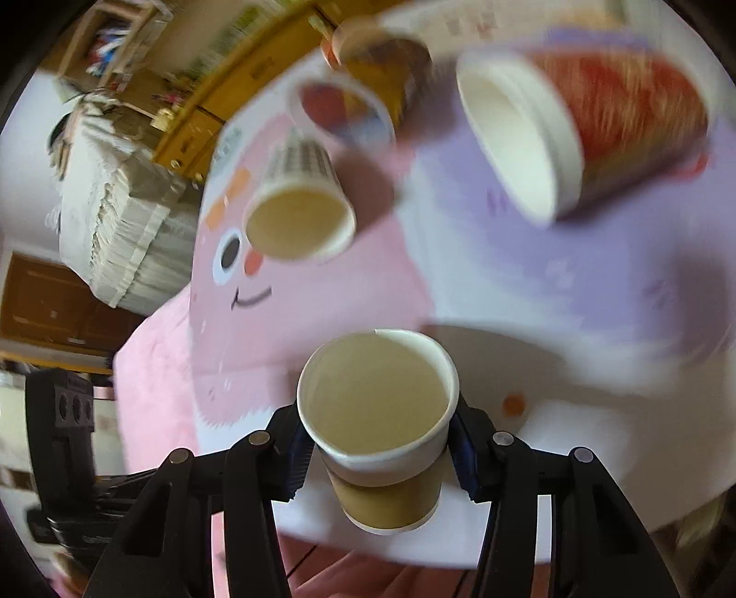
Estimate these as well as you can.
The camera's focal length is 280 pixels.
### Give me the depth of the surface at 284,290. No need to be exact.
9 inches.

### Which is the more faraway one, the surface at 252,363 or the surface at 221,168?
The surface at 221,168.

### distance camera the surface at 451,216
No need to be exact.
6 inches.

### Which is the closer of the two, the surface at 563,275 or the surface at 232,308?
The surface at 563,275.

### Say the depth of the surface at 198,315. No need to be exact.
12 inches.

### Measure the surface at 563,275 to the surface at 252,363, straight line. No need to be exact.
9 inches.

